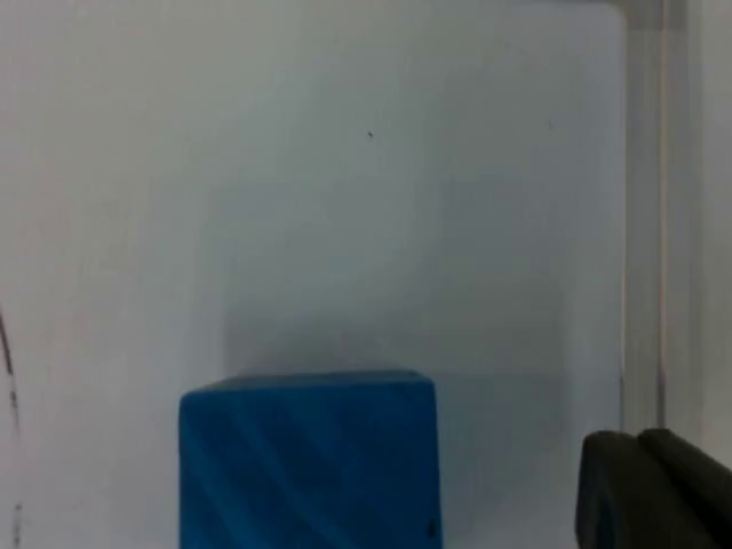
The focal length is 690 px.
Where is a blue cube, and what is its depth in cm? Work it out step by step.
Location: (313, 460)
Edges: (181, 459), (437, 459)
Size in the image = 437 − 181 = 256 px
Real size ≈ 5.0 cm
Depth = focal length × real size / size in the image = 690 × 5.0 / 256 = 13.5 cm
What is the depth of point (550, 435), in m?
0.190
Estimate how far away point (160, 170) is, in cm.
19.7
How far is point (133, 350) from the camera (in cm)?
19.2
